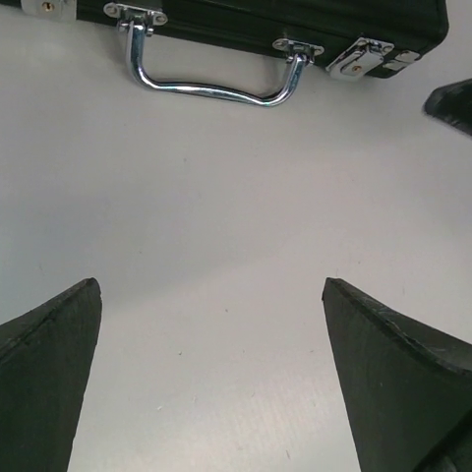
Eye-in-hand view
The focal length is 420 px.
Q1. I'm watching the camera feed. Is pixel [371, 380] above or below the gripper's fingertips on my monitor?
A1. below

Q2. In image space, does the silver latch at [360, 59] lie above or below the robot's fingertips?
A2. above

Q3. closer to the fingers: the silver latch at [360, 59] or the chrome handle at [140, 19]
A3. chrome handle

